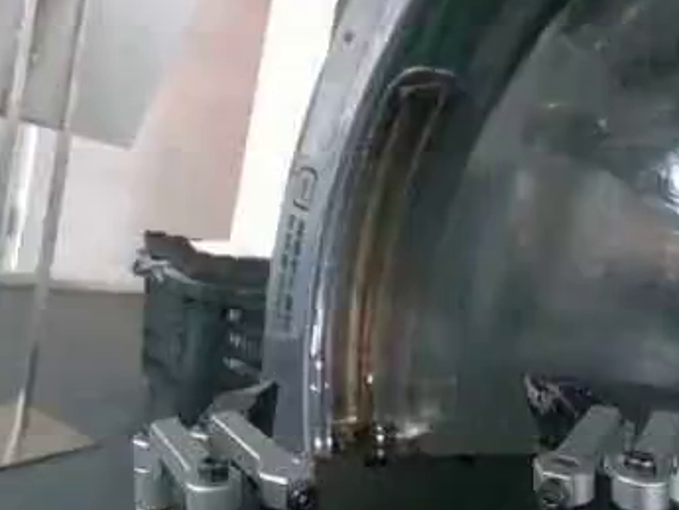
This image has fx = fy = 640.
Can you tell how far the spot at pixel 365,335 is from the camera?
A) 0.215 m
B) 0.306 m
B
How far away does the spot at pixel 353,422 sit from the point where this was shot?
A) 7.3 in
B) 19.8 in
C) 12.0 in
C
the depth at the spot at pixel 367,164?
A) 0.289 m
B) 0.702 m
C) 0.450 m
A
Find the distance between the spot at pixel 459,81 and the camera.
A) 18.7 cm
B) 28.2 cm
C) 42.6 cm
B
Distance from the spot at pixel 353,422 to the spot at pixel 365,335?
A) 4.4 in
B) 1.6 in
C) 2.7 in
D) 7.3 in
B
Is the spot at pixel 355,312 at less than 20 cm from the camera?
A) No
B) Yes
A
